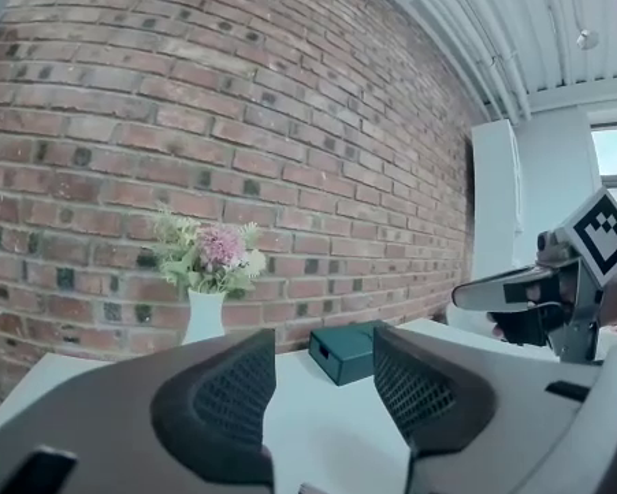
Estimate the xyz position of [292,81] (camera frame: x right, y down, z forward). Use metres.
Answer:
(-0.057, -0.472, 0.495)

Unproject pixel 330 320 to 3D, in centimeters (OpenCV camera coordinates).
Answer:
(6.6, 23.2, 63.1)

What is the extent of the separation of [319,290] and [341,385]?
26.2cm

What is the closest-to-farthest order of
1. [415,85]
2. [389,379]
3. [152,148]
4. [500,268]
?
[389,379] → [152,148] → [415,85] → [500,268]

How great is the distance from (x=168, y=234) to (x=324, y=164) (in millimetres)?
442

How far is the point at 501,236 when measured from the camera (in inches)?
37.83

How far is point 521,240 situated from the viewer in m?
1.497

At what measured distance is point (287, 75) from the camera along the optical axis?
0.486 m

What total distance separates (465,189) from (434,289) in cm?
77.7

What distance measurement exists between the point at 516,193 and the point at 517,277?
137.1cm

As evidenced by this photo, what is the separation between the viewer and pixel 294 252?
55.2 centimetres

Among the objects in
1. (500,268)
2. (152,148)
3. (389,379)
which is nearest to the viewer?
(389,379)

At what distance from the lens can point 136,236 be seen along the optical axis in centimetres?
36.5

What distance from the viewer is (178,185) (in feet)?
1.307

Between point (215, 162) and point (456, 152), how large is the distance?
1402 millimetres

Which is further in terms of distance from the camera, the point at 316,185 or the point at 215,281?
the point at 316,185

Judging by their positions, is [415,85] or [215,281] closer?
[215,281]

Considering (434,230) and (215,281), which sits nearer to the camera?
(215,281)

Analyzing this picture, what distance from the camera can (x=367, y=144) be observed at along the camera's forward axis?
65.7 centimetres

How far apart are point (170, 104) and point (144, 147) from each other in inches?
4.39

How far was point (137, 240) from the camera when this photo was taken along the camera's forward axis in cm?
36.8

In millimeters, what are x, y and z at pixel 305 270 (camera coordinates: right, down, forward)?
(-8, 64, 573)

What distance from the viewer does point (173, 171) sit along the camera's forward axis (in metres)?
0.389
